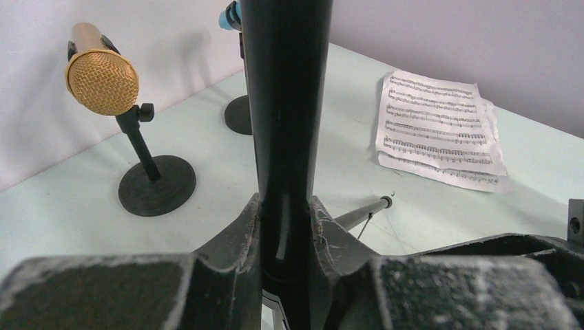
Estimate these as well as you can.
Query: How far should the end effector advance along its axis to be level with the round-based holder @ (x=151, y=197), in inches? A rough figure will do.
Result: about 6 inches
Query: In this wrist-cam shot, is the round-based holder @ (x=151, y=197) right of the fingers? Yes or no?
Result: no
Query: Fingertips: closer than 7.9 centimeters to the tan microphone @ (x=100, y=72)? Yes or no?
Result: no
